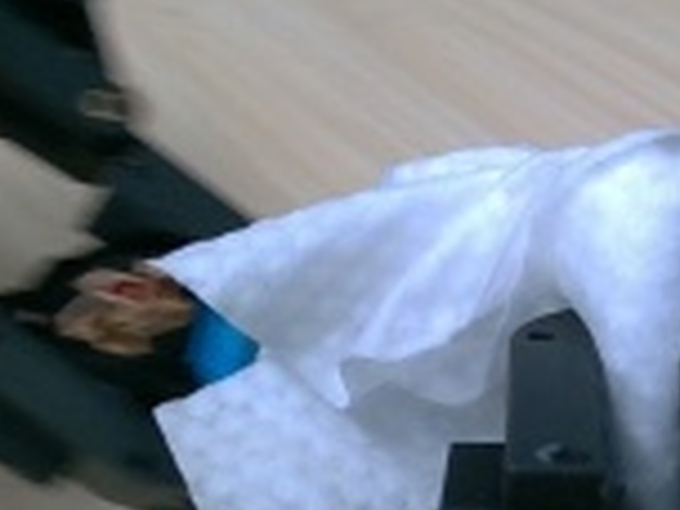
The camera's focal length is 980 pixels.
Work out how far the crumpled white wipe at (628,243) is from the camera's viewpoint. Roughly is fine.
Close to 4 in.
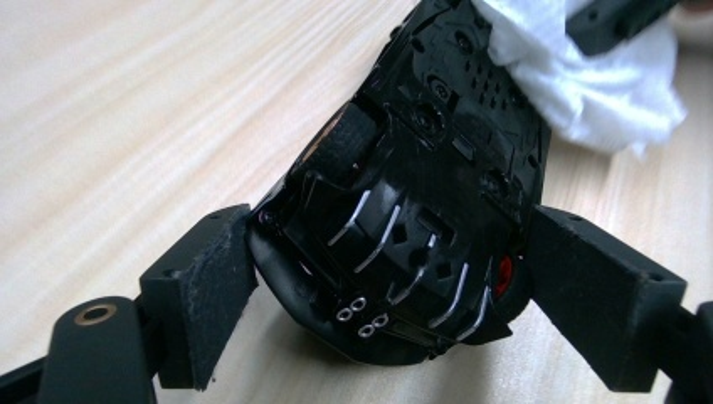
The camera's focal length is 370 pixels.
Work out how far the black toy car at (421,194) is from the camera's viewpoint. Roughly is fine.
Close to 3 in.
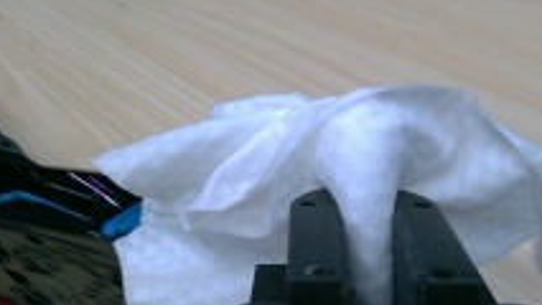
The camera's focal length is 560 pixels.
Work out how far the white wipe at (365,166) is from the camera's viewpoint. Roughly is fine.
Close to 4 in.
